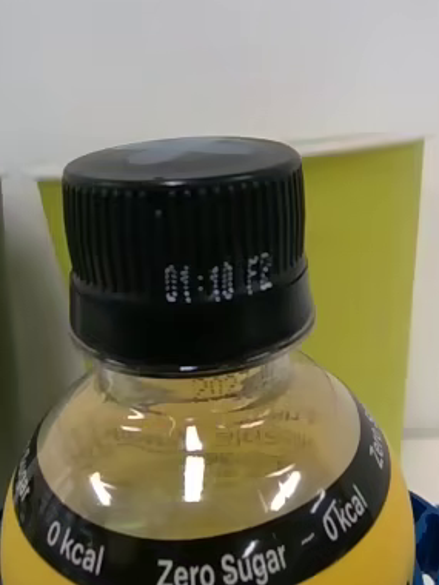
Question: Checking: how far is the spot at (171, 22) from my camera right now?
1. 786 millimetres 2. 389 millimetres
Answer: 2. 389 millimetres

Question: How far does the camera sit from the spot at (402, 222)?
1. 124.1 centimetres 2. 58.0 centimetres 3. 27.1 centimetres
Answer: 3. 27.1 centimetres

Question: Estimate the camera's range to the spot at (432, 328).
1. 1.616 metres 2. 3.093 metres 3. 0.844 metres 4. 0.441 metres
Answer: 4. 0.441 metres

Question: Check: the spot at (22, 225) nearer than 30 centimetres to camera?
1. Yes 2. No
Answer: 2. No

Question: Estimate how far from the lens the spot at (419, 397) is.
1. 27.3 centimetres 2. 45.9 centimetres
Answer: 2. 45.9 centimetres

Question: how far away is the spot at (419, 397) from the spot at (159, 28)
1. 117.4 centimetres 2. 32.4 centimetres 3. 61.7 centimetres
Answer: 2. 32.4 centimetres

